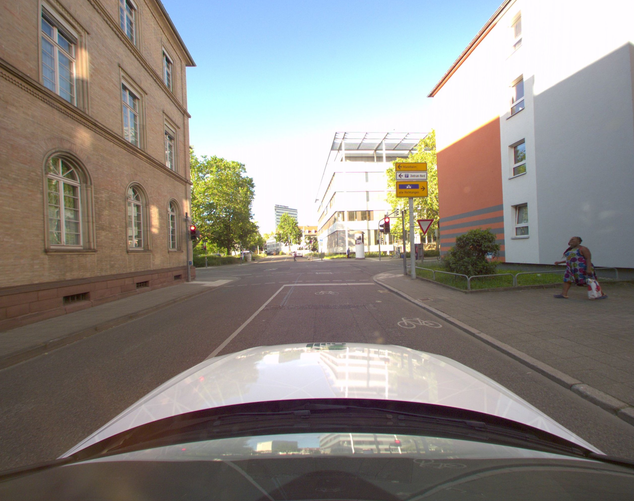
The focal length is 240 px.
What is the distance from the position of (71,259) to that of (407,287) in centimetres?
1087

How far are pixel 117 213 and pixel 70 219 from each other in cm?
156

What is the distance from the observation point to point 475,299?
21.6 ft

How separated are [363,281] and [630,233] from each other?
8.87 m

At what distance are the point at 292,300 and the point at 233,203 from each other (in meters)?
28.3

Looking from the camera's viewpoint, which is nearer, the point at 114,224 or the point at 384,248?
the point at 114,224

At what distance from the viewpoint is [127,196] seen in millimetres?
9727

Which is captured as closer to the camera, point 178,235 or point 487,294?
point 487,294

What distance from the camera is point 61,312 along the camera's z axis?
265 inches

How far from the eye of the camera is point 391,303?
280 inches

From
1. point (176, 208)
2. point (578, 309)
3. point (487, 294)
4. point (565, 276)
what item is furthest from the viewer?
point (176, 208)

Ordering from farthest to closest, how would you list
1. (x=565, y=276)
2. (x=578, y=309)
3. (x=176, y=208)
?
(x=176, y=208), (x=565, y=276), (x=578, y=309)

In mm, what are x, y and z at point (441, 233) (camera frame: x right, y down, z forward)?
(8757, -1181, 16787)

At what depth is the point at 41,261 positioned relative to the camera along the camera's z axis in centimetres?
642

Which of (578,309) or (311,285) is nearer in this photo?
(578,309)

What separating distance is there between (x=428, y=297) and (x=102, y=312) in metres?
9.46

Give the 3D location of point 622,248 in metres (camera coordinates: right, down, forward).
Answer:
(9.48, -0.05, 7.27)

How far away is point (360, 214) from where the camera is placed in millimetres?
47487

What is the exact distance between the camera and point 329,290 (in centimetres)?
946

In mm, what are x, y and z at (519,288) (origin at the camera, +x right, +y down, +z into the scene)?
(6272, 1173, 7354)

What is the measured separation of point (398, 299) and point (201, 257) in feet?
108

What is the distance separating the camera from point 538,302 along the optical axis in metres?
5.81

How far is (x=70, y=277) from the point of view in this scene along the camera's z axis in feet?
23.8
